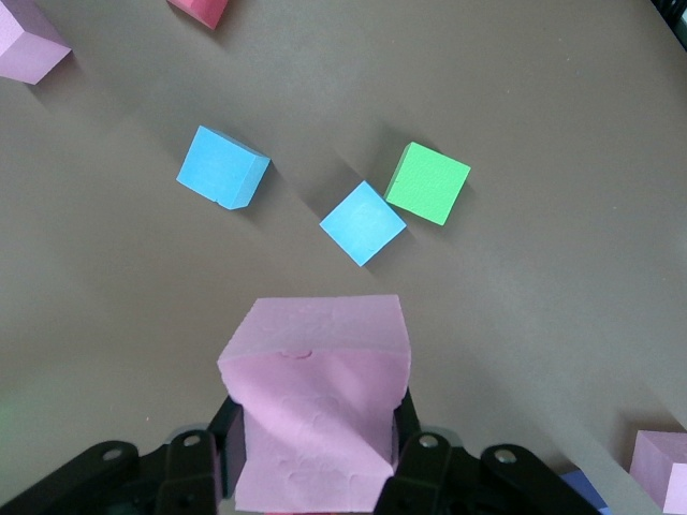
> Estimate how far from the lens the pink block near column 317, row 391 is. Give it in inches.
~5.2 inches
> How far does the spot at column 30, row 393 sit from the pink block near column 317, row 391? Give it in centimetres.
~57.9 centimetres
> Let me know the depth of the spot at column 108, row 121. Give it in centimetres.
~45.5 centimetres
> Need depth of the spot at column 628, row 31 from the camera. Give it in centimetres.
~40.9 centimetres
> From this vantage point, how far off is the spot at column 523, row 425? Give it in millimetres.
~503 millimetres
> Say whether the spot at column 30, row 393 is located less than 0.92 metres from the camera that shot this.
yes
